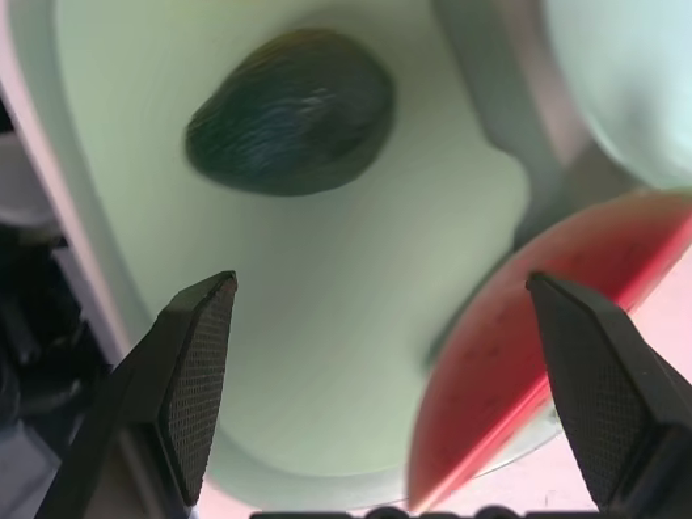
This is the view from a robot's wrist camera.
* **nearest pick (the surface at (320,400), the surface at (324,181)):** surface at (324,181)
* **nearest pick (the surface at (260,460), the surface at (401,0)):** surface at (401,0)
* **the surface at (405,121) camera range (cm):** 21.9
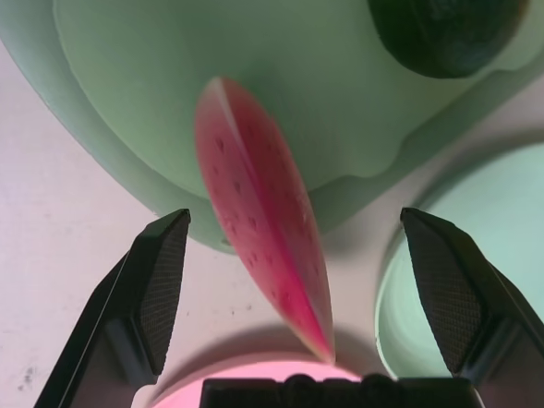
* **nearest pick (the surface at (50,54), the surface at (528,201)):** surface at (50,54)
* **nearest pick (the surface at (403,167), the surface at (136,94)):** surface at (136,94)
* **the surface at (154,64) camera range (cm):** 17.6
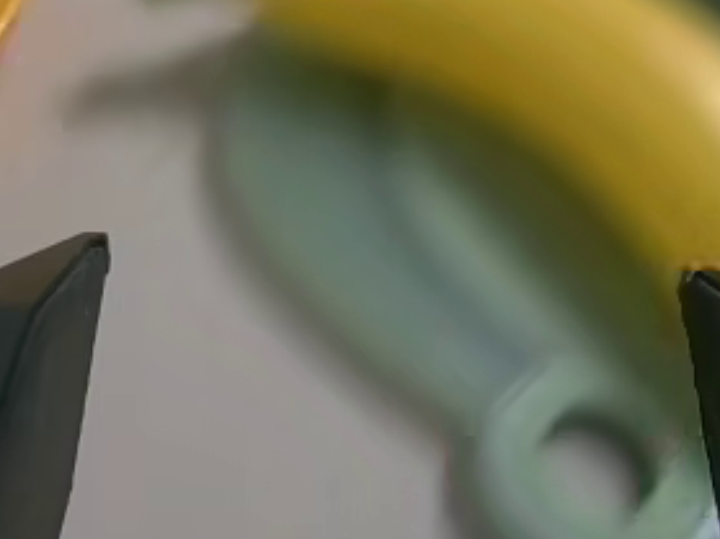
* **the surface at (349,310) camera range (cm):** 18.7
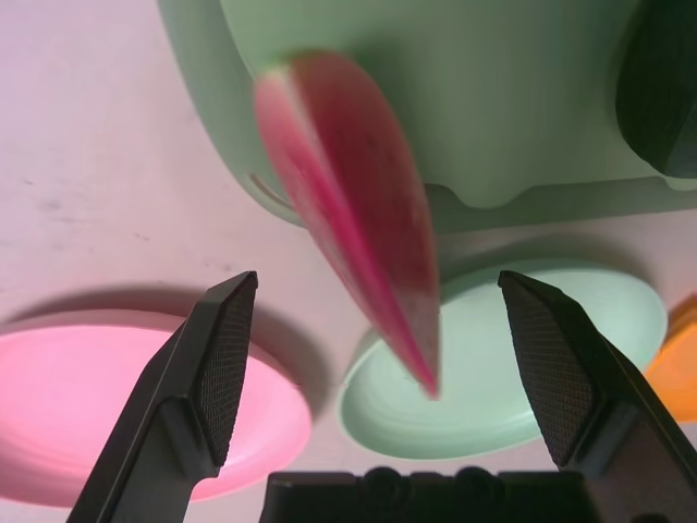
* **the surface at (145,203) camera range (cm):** 16.8
